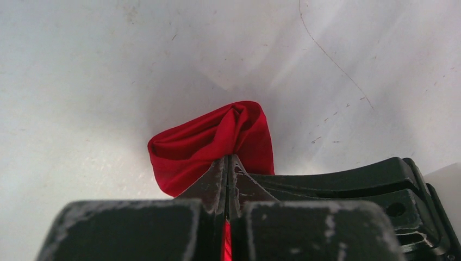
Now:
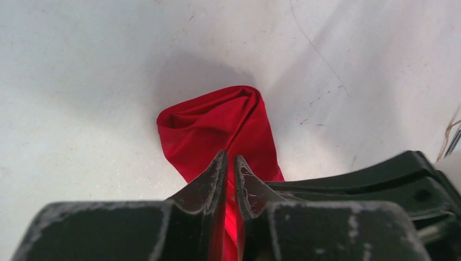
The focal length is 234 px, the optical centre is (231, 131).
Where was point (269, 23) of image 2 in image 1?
[273, 35]
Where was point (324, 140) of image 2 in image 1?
[342, 157]
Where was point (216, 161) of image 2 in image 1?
on the gripper
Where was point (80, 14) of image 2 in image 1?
[39, 44]
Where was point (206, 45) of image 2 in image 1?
[194, 66]
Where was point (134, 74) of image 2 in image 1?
[110, 104]
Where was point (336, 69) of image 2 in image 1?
[358, 79]
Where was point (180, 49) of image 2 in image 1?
[163, 73]
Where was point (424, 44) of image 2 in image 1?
out of view
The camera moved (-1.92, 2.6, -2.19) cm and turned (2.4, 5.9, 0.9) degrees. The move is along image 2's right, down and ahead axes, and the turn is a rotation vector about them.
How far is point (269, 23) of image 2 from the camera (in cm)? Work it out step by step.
In image 1: (273, 35)
Lens distortion: small
With the camera's turn undone = (273, 35) rotated by (-2.4, -5.9, -0.9) degrees = (247, 47)
Disparity in y = 47 - 23 = 24 px
Pixels from centre = 47 - 131 = -84 px
Depth = (focal length * move down - pixels from centre * move ahead) / disparity = (234 * 2.6 - (-84) * (-2.19)) / 24 = (608.4 - 183.96) / 24 = 424.44 / 24 = 17.7 cm
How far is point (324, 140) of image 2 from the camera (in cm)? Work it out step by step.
In image 1: (342, 157)
Lens distortion: small
With the camera's turn undone = (342, 157) rotated by (-2.4, -5.9, -0.9) degrees = (315, 164)
Disparity in y = 164 - 140 = 24 px
Pixels from centre = 164 - 131 = 33 px
Depth = (focal length * move down - pixels from centre * move ahead) / disparity = (234 * 2.6 - 33 * (-2.19)) / 24 = (608.4 - (-72.27)) / 24 = 680.67 / 24 = 28.4 cm
